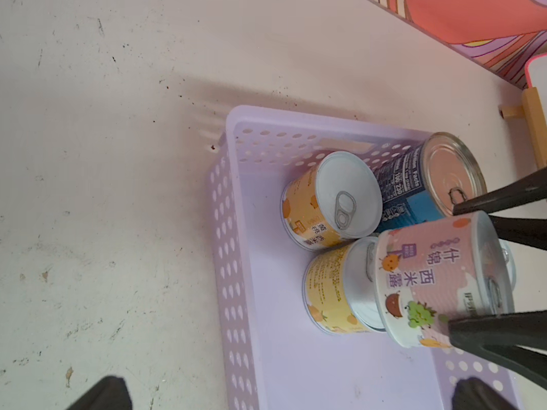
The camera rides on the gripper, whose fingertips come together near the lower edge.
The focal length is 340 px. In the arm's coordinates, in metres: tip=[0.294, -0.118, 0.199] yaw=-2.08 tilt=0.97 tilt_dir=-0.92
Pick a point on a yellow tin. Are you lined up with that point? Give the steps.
Yellow tin: at (329, 295)
Going straight down, the gripper lands at: (158, 370)
Error right in the picture ~ 0.123 m
Error up in the picture ~ 0.052 m
Picture right, in the arm's axes = (cos(yaw), sin(yaw)) = (cos(-2.08), sin(-2.08)) = (-0.487, -0.873)
Picture up, in the arm's axes = (-sin(yaw), cos(yaw)) = (0.873, -0.487)
Move = error right * picture right + error up * picture up = 0.123 * (-0.487, -0.873) + 0.052 * (0.873, -0.487) = (-0.015, -0.133) m
Target = tip + move = (0.294, -0.118) + (-0.015, -0.133) = (0.279, -0.251) m
Length of the move = sqrt((-0.015)**2 + (-0.133)**2) = 0.134 m
Lined up (within 0.02 m)? 0.134 >= 0.02, so no
